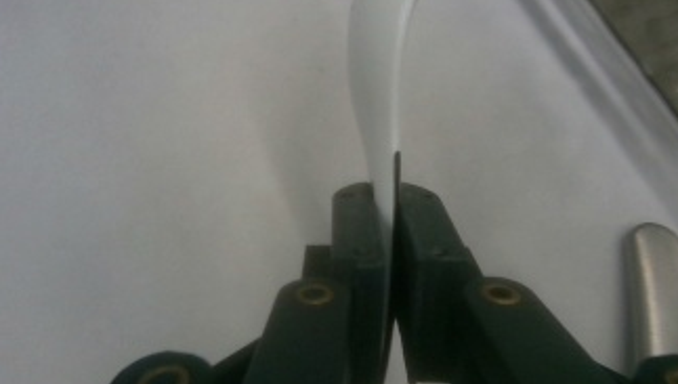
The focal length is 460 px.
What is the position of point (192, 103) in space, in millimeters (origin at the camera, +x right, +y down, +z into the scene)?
(-51, -31, 159)

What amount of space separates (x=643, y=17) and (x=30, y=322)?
22.0cm

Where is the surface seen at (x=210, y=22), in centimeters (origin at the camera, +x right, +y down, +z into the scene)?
(-4.8, -6.4, 17.0)

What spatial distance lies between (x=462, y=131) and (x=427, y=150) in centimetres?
1.5

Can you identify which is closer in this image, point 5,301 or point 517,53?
point 5,301

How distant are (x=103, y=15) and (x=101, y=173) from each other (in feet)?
0.211

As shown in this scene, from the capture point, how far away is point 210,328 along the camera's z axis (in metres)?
0.135

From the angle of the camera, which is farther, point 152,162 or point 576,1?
point 576,1

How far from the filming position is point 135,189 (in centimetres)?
14.8

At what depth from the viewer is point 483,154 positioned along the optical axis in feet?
0.511

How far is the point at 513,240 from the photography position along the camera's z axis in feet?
0.479

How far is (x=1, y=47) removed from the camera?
0.164 m

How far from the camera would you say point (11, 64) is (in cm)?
16.2

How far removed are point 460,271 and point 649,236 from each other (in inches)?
4.29

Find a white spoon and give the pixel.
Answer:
[380, 64]

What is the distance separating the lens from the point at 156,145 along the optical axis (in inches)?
6.02

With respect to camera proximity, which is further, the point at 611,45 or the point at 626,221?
the point at 611,45

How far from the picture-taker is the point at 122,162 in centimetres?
15.0
